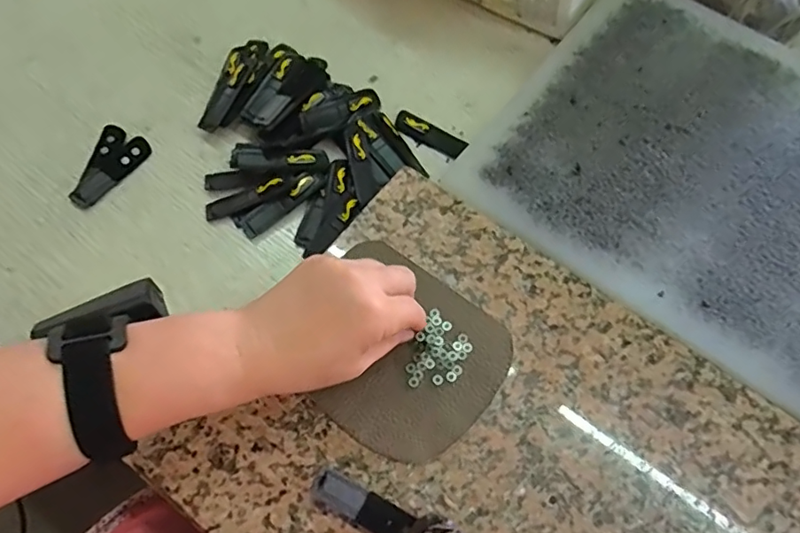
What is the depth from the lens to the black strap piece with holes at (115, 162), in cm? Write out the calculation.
Edges: (123, 129), (81, 210)
Physical size parallel to the image plane ≈ 7.9 cm
Size in the image = √((123 − 81)² + (210 − 129)²) = 91 px
Focal length ≈ 540 px
Distance from the camera = focal length × physical size ÷ size in the image = 540 × 7.9 ÷ 91 = 46.9 cm
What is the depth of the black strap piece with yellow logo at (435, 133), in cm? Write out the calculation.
Edges: (395, 119), (462, 153)
Physical size parallel to the image plane ≈ 6.7 cm
Size in the image = √((462 − 395)² + (153 − 119)²) = 75 px
Distance from the camera = focal length × physical size ÷ size in the image = 540 × 6.7 ÷ 75 = 48.2 cm
